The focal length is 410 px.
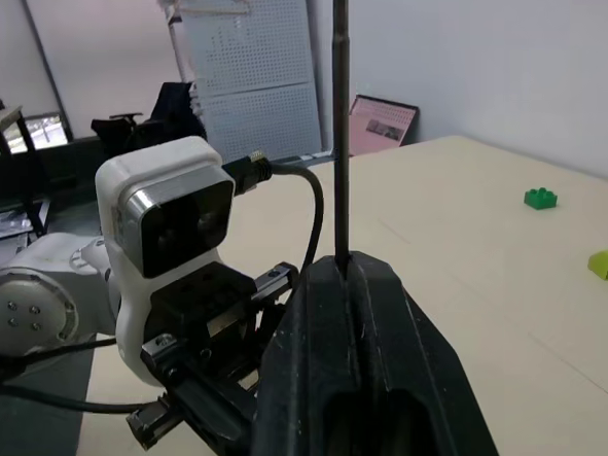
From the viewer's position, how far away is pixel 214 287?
171mm

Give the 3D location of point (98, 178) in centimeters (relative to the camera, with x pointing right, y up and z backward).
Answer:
(-7.2, 1.7, -14.0)

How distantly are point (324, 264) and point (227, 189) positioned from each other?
3.15 inches

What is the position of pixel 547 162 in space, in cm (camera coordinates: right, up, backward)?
(44.1, 11.9, -72.4)

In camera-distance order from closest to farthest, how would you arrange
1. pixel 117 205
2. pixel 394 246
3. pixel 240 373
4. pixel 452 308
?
pixel 117 205
pixel 240 373
pixel 452 308
pixel 394 246

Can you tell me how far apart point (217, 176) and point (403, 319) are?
102mm

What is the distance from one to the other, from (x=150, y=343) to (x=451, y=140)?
86.6cm

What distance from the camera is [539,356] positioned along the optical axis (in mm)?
342

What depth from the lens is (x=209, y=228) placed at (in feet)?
0.529

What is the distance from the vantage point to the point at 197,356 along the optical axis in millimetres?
155

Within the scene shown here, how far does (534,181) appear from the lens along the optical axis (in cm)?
65.4

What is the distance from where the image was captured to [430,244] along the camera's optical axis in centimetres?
52.3

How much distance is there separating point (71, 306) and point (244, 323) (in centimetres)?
12.4

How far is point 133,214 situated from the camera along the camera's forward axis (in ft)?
0.439

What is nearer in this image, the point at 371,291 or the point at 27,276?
the point at 371,291

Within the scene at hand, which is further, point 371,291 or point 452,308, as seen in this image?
point 452,308

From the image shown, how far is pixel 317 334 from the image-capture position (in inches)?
2.56

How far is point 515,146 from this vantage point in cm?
78.3

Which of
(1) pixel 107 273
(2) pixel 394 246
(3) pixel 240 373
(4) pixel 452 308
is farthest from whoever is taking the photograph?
(2) pixel 394 246

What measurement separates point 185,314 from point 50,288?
12.0 cm

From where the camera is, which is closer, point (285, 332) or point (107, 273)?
point (285, 332)

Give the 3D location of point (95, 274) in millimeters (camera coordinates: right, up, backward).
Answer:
(-117, -26, -222)

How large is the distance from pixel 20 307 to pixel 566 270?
50.0cm
